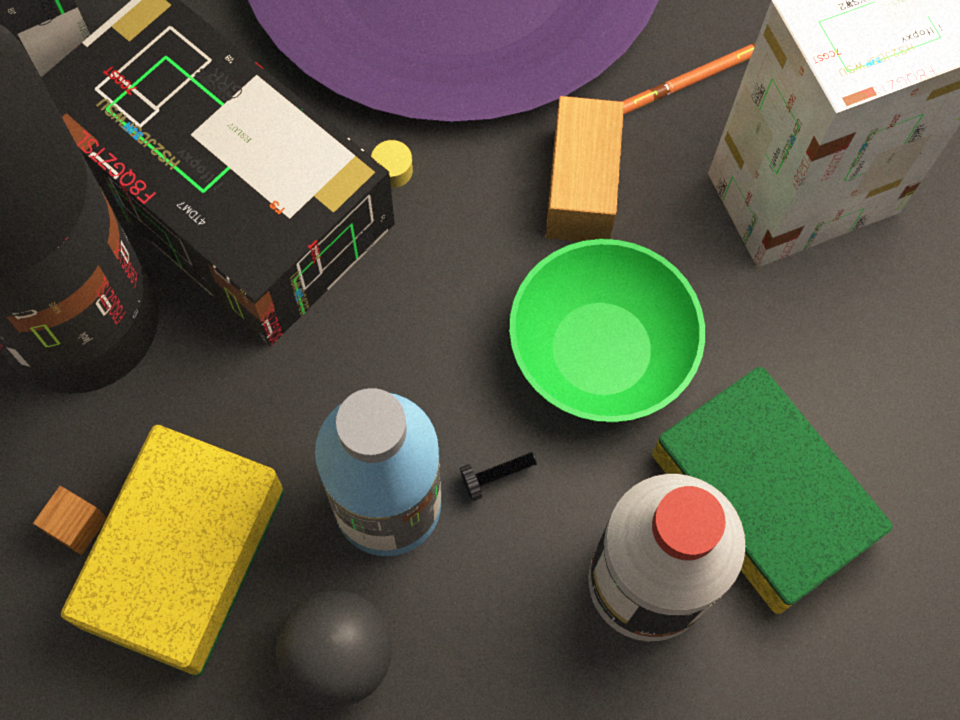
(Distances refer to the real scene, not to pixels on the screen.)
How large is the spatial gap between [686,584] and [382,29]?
1.309ft

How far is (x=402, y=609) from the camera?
70.1 centimetres

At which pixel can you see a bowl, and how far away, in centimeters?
(607, 330), 75.2 centimeters

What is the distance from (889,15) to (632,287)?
0.20 m

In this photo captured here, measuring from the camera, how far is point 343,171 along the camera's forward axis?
71.4cm

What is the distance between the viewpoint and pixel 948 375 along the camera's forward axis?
750 mm

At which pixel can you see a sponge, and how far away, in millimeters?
(775, 486), 694 millimeters

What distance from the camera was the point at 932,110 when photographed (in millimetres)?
655

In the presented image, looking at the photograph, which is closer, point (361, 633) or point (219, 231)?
point (361, 633)

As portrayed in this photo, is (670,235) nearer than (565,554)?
No

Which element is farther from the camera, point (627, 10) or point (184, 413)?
point (627, 10)

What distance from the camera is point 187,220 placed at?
70.3cm

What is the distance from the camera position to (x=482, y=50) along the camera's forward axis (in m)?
0.81

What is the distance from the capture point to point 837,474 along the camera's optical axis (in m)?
0.70

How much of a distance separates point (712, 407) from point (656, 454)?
1.57 inches

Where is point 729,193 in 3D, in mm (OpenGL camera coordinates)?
(142, 95, -769)

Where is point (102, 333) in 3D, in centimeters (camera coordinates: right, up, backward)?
(-19.2, 1.3, -68.8)

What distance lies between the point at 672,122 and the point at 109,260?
341 millimetres

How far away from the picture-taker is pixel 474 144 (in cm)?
79.5
